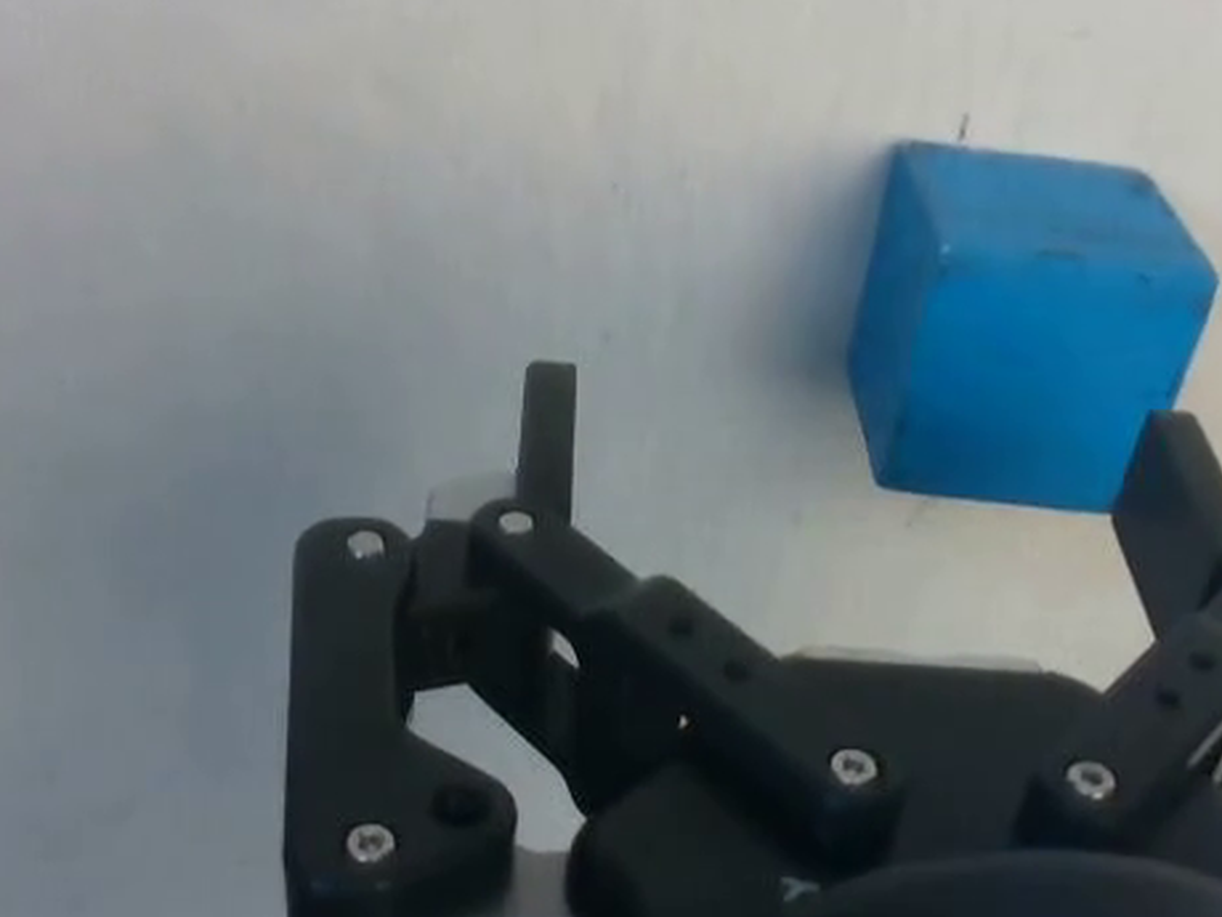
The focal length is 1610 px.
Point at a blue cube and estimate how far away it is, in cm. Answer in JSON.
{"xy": [1037, 291], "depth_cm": 27.5}
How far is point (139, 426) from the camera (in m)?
0.345
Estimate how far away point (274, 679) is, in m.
0.387
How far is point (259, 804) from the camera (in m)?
0.411
